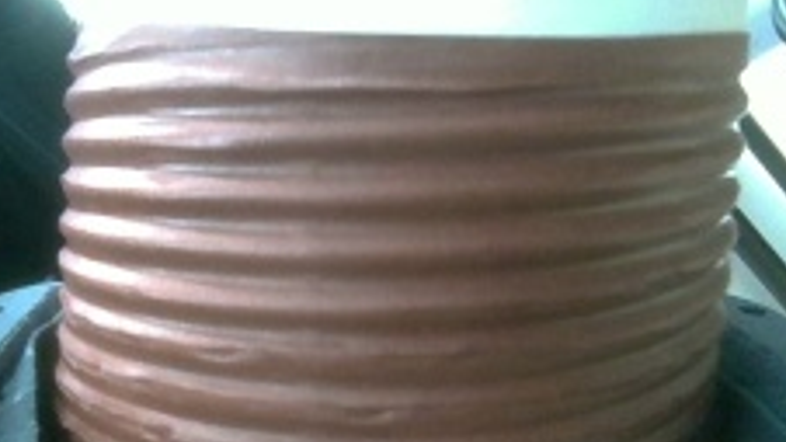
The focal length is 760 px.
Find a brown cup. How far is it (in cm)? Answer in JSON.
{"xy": [391, 339], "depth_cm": 5.9}
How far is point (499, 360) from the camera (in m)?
0.06
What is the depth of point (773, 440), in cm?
7.3
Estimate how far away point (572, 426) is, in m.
0.06
